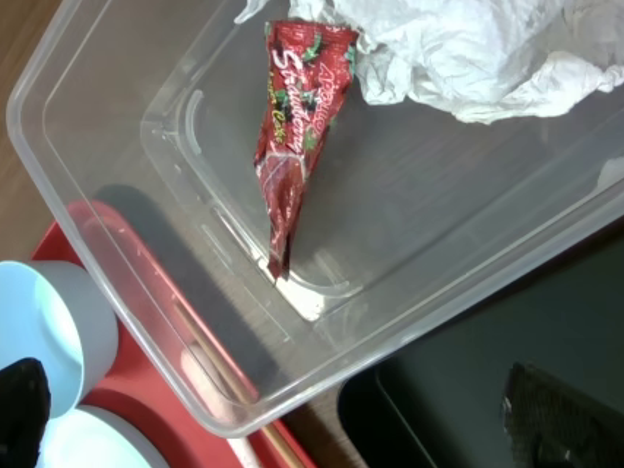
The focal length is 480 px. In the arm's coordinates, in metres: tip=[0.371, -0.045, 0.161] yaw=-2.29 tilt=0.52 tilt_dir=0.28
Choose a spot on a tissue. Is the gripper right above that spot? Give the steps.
Tissue: pixel (504, 28)
Going straight down, the gripper lands at: (416, 232)
Offset right in the image ≈ 0.036 m
Offset up in the image ≈ 0.083 m
Image right, in the arm's axes = (cos(yaw), sin(yaw)) = (cos(-2.29), sin(-2.29)) = (-0.659, -0.752)
Image up, in the arm's axes = (-sin(yaw), cos(yaw)) = (0.752, -0.659)
Move = offset right × image right + offset up × image up = 0.036 × (-0.659, -0.752) + 0.083 × (0.752, -0.659) = (0.039, -0.082) m
New position = tip + move = (0.371, -0.045) + (0.039, -0.082) = (0.410, -0.127) m
Length of the move = √(0.039² + (-0.082)²) = 0.091 m
Lined up (within 0.02 m)? 0.091 ≥ 0.02, so no
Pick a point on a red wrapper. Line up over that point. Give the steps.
Red wrapper: pixel (310, 48)
Going straight down, the gripper lands at: (416, 232)
Offset right in the image ≈ -0.050 m
Offset up in the image ≈ 0.090 m
Image right, in the arm's axes = (cos(yaw), sin(yaw)) = (cos(-2.29), sin(-2.29)) = (-0.659, -0.752)
Image up, in the arm's axes = (-sin(yaw), cos(yaw)) = (0.752, -0.659)
Move = offset right × image right + offset up × image up = -0.050 × (-0.659, -0.752) + 0.090 × (0.752, -0.659) = (0.101, -0.022) m
New position = tip + move = (0.371, -0.045) + (0.101, -0.022) = (0.472, -0.067) m
Length of the move = √(0.101² + (-0.022)²) = 0.103 m
Lined up before moving (within 0.02 m)? 0.103 ≥ 0.02, so no
